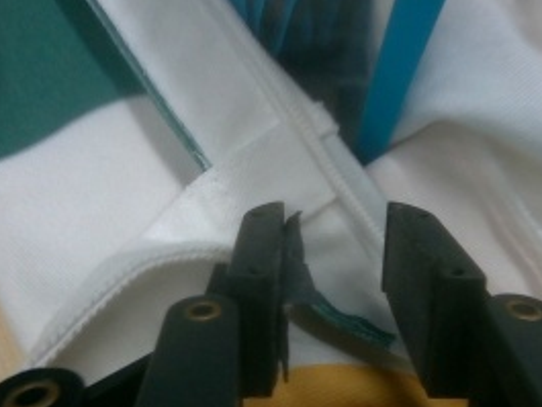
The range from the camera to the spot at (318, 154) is 11.1 cm.
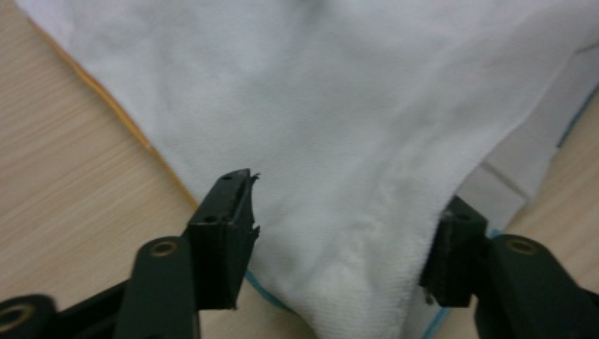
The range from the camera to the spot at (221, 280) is 7.2 cm.
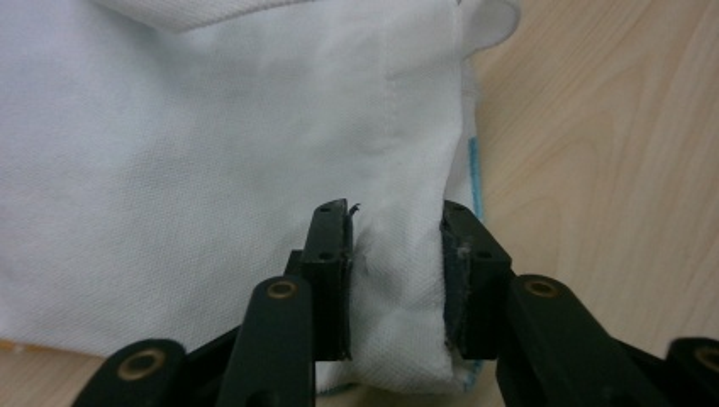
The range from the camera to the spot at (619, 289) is 10.7 cm.
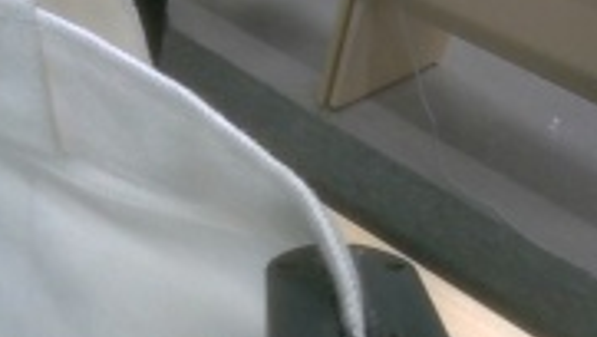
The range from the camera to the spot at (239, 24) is 227.5 cm.
